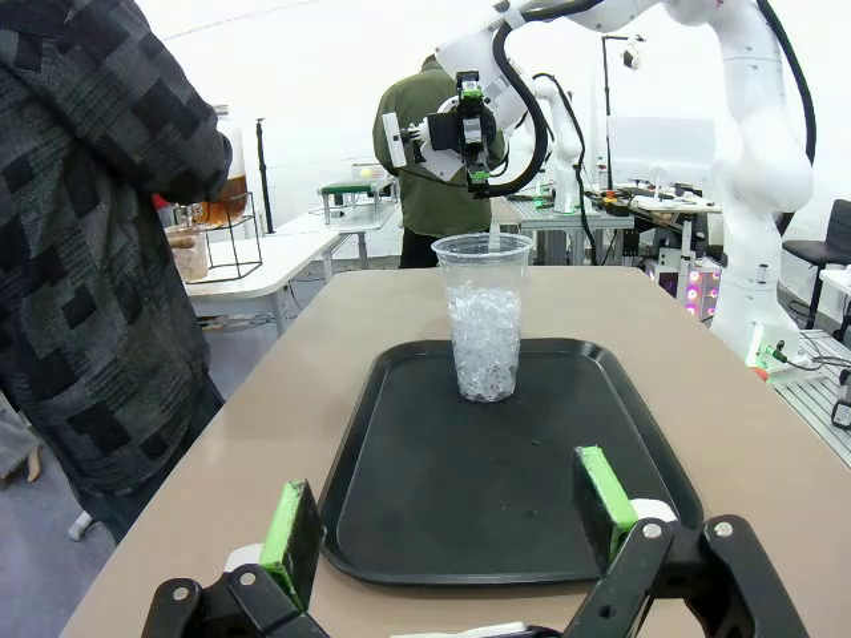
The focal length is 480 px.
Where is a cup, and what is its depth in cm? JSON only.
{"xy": [486, 319], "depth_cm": 41.4}
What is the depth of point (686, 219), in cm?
223.6
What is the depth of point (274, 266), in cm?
102.2
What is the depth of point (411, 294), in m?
0.762
